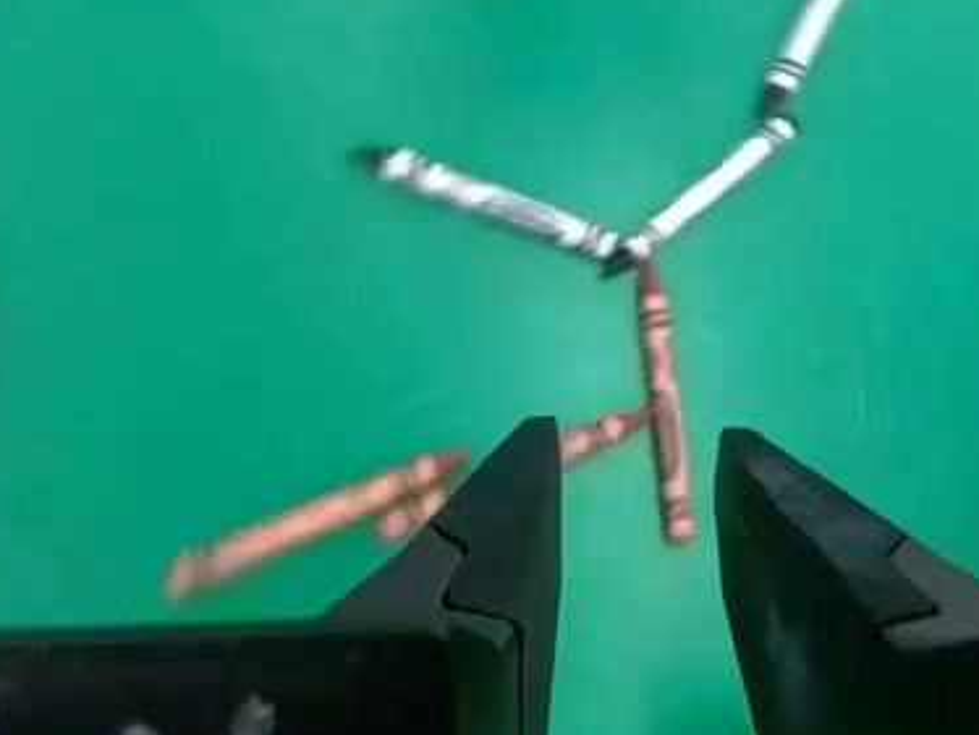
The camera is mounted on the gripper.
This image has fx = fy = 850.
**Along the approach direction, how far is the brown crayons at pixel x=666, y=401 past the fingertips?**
about 158 mm

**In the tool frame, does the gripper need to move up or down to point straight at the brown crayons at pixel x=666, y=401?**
down

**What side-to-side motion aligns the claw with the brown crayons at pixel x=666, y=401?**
right by 23 mm

